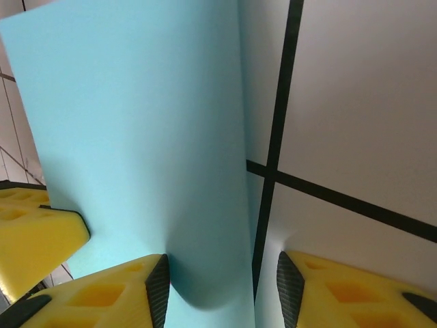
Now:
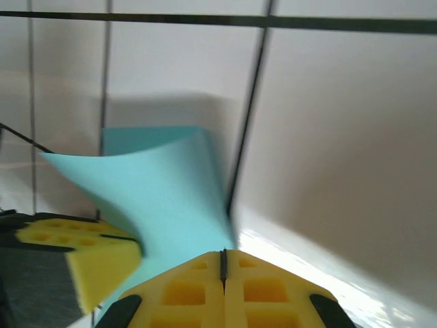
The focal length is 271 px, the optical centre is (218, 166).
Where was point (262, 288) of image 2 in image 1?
on the gripper
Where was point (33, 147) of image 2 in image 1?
hidden
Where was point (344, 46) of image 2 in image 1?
out of view
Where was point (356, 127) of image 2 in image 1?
out of view
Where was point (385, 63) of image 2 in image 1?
out of view
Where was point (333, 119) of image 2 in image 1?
out of view
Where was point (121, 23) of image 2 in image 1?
out of view
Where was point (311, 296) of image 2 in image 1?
on the gripper
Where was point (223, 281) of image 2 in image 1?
on the gripper
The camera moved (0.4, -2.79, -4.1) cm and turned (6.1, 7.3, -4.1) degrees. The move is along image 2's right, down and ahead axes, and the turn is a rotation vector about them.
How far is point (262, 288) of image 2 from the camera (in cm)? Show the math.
Same point in image 1: it moves with the camera, so can't triangulate
Estimated depth ≈ 7.1 cm
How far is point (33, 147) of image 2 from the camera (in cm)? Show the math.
Same point in image 1: hidden, so can't triangulate
Estimated depth ≈ 23.1 cm
